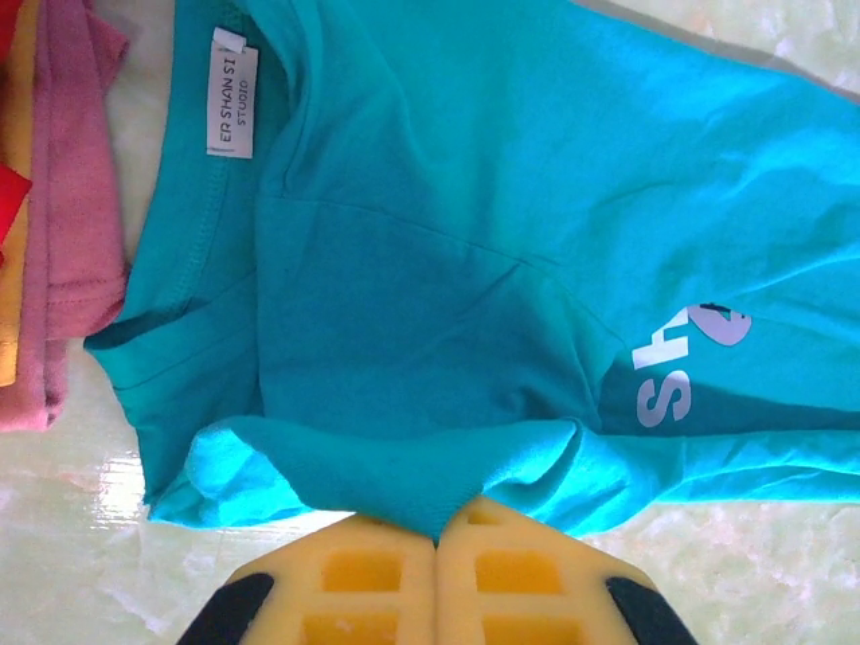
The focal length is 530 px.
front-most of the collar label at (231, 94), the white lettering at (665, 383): collar label
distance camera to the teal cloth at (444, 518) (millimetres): 78
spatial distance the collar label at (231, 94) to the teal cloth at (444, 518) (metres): 0.17
